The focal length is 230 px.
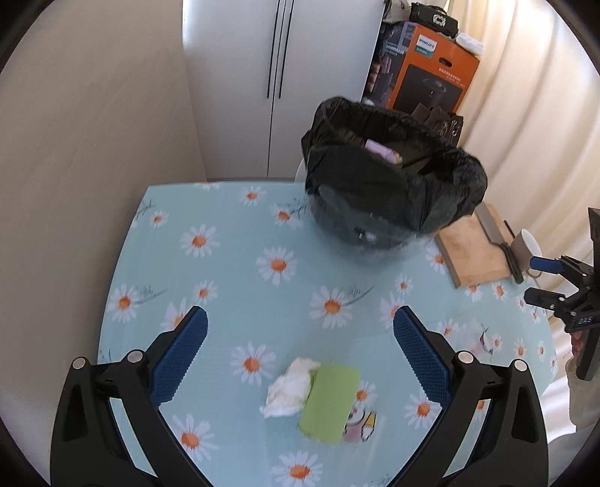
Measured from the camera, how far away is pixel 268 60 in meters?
0.894

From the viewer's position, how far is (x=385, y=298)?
330 mm

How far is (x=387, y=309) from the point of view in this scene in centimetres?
31.8

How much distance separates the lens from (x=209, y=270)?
31.7cm

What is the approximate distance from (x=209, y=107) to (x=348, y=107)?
1072 millimetres

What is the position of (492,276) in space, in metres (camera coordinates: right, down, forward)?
(0.419, 0.071, 0.369)

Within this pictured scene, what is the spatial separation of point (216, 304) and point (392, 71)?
119.5cm

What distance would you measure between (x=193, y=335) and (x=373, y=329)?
10.53 inches

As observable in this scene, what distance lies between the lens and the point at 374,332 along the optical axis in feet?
0.966

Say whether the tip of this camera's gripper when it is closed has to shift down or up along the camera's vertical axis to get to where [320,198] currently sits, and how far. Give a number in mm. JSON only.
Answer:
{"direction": "up", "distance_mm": 98}

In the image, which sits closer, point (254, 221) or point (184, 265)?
point (184, 265)

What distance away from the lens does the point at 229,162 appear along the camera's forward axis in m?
1.383

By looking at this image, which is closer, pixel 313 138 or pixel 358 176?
pixel 358 176

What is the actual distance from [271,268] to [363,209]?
15.8 cm

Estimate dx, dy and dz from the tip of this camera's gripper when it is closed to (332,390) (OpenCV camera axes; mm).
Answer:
(31, 104, 54)

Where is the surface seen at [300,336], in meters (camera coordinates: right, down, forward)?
(0.001, 0.119, 0.280)

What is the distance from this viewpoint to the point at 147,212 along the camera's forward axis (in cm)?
36.3

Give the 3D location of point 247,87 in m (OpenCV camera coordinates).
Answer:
(-0.276, -0.832, 1.003)

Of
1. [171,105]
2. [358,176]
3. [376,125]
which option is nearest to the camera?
[358,176]

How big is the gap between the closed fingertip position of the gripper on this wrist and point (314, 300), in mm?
189

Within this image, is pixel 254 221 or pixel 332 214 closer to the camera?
pixel 332 214

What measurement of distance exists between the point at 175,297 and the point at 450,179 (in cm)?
44.3

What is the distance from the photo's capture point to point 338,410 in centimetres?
17.1

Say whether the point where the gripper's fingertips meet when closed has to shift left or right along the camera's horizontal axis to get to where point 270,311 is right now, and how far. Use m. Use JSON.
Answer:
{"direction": "left", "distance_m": 0.039}

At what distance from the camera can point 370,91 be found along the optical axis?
1063mm

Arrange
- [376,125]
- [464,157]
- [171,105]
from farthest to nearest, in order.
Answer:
[171,105]
[376,125]
[464,157]

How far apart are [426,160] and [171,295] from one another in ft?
1.557
